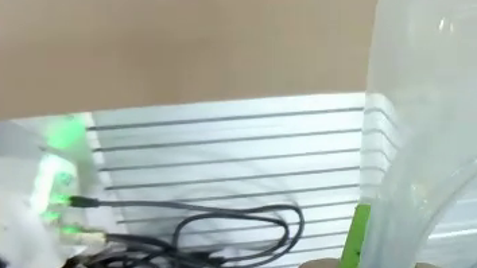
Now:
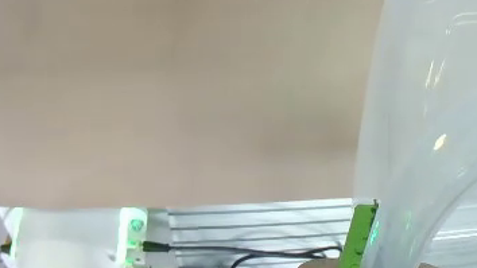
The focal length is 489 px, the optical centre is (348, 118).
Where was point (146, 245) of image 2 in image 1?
[74, 200]
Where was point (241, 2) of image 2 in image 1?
out of view
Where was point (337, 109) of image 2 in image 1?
out of view
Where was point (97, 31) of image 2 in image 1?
out of view
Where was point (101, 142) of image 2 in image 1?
out of view
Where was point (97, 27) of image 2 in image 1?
out of view
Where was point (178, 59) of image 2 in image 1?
out of view
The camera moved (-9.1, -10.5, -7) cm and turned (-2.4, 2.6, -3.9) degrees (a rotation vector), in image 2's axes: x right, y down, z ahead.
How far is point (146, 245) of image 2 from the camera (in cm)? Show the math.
Same point in image 1: (74, 200)
Lens distortion: too large to triangulate
Depth: about 56.1 cm
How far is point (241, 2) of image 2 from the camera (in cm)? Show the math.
Same point in image 1: out of view, so can't triangulate
Depth: about 29.3 cm
